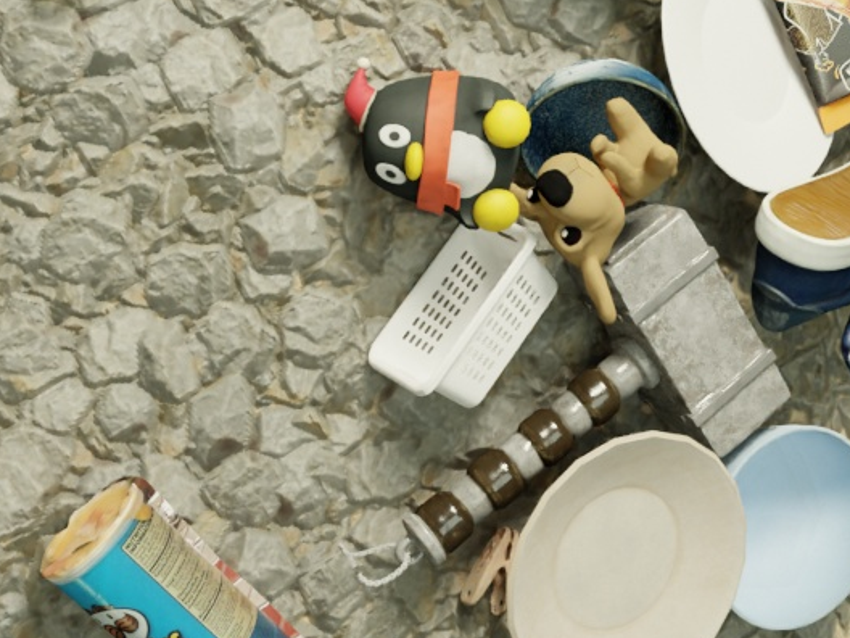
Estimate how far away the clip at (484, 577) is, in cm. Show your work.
Edge pixels: (508, 527), (493, 615)
Physical size ≈ 6.3 cm
Apparent size = √((508 - 493)² + (615 - 527)²) = 89 px
Focal length ≈ 1480 px
Distance from the camera = focal length × physical size / apparent size = 1480 × 6.3 / 89 = 104.8 cm
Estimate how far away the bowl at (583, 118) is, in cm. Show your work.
Edge pixels: (520, 152), (682, 121)
Physical size ≈ 11.5 cm
Apparent size = √((682 - 520)² + (152 - 121)²) = 165 px
Distance from the camera = focal length × physical size / apparent size = 1480 × 11.5 / 165 = 103.2 cm
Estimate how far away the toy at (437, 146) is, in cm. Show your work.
Edge pixels: (346, 113), (529, 113)
Physical size ≈ 11.9 cm
Apparent size = 529 - 346 = 183 px
Distance from the camera = focal length × physical size / apparent size = 1480 × 11.9 / 183 = 96.2 cm
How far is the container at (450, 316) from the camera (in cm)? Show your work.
Edge pixels: (526, 229), (412, 393)
Physical size ≈ 13.4 cm
Apparent size = √((526 - 412)² + (393 - 229)²) = 200 px
Distance from the camera = focal length × physical size / apparent size = 1480 × 13.4 / 200 = 99.2 cm
